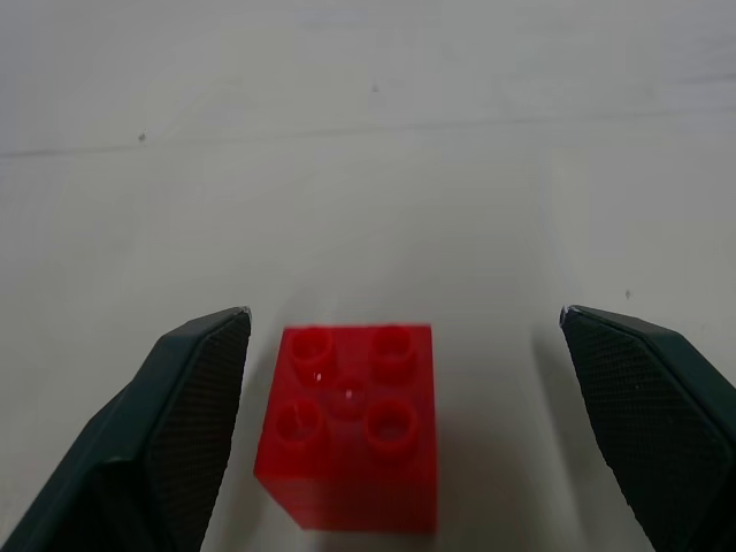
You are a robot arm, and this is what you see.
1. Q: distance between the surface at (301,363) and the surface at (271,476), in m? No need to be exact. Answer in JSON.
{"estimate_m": 0.02}
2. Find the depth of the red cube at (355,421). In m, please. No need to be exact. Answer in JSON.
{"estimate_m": 0.08}
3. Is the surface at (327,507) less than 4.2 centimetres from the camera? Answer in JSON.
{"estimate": false}
